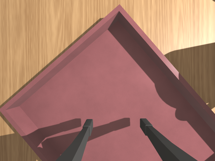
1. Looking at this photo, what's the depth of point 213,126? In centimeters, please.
13.4cm.
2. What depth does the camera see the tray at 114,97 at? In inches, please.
5.8in.
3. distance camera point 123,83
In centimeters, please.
14.6cm.
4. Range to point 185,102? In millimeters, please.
144mm.
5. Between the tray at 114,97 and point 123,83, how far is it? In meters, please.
0.027m.
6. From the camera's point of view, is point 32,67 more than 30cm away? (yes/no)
No.
